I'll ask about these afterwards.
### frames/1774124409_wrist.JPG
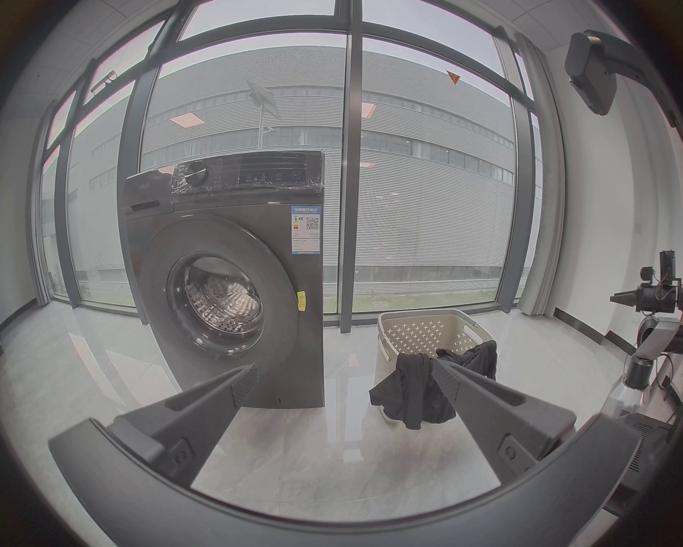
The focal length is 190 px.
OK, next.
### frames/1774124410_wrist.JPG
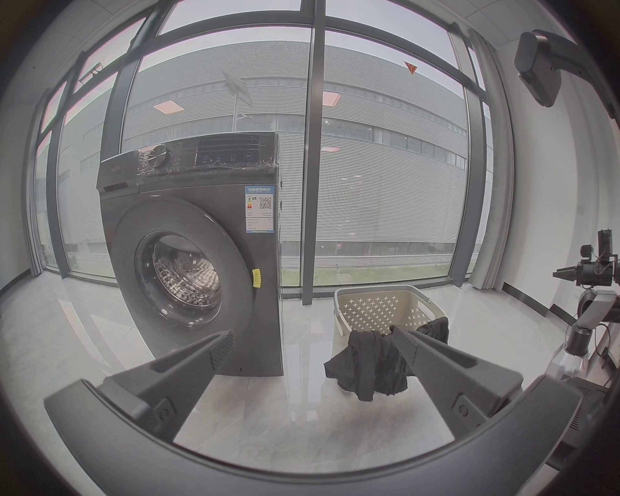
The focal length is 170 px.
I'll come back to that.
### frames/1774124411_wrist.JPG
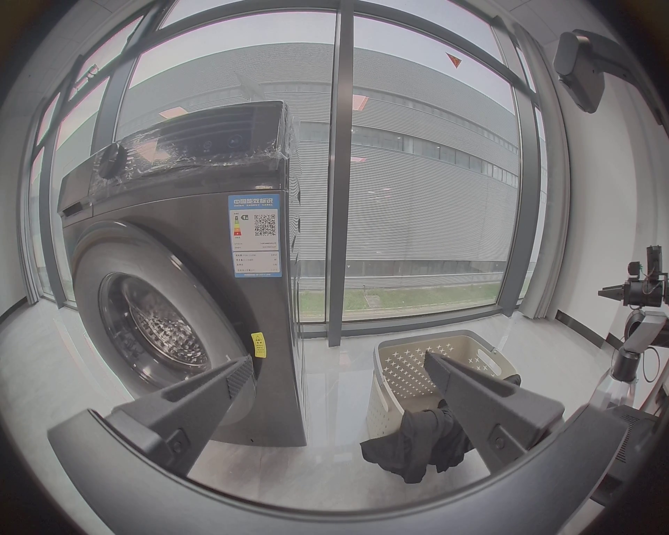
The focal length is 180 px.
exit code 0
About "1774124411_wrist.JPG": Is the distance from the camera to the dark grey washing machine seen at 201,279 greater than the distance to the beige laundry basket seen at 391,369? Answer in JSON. {"estimate": false}
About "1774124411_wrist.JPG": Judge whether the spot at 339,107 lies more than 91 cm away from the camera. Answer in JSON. {"estimate": false}
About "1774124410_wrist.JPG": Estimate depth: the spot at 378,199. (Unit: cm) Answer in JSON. {"estimate_cm": 106.7}
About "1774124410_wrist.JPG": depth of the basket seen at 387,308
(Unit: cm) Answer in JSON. {"estimate_cm": 67.3}
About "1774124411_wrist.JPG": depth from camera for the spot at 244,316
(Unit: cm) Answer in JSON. {"estimate_cm": 25.1}
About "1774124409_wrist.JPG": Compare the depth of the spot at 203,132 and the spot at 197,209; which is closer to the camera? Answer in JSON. {"estimate": "spot at 197,209"}
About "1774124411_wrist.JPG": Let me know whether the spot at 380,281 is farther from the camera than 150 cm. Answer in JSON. {"estimate": false}
